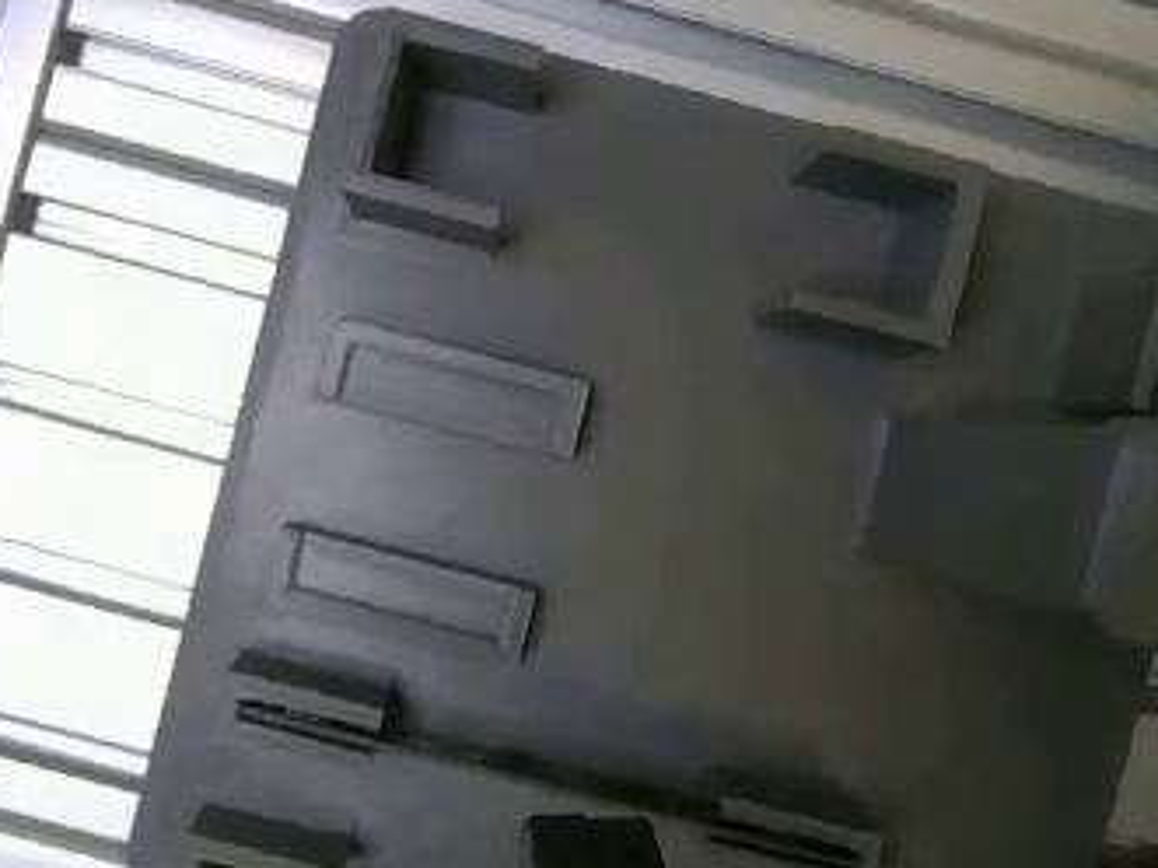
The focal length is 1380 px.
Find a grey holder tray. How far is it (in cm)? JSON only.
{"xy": [753, 481], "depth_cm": 31.2}
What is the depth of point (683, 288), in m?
0.31
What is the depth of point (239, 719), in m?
0.29
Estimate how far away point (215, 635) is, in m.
0.31
